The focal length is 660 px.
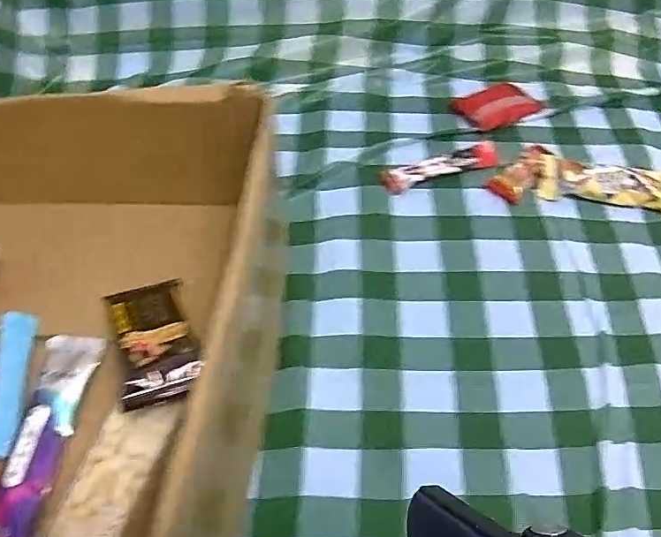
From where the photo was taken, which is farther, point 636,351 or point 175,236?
point 175,236

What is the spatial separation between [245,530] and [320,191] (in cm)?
28.5

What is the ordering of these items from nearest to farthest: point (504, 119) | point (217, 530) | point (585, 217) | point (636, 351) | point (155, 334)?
point (217, 530)
point (155, 334)
point (636, 351)
point (585, 217)
point (504, 119)

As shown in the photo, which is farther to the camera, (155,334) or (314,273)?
(314,273)

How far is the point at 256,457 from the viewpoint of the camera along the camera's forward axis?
14.69 inches

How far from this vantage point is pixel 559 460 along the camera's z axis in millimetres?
363

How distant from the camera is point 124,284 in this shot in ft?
1.440

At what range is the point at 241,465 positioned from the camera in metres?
0.338

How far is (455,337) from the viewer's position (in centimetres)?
43.3

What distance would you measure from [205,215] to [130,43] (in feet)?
1.016

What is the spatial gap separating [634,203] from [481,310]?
184mm

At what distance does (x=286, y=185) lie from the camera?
0.541 meters

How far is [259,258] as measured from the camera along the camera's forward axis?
36.3cm

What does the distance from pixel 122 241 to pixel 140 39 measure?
0.318 m

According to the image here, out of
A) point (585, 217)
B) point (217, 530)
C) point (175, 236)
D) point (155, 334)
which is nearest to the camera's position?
point (217, 530)

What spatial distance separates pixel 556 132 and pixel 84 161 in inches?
16.06

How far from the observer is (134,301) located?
0.403m

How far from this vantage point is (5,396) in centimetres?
36.3

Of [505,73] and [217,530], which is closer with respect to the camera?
[217,530]

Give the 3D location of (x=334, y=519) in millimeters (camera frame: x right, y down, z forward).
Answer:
(6, 136, 345)

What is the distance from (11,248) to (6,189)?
2.35 inches

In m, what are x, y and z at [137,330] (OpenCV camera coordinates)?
(-0.111, 0.036, 0.369)

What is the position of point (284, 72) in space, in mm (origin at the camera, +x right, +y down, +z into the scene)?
(-40, -194, 637)
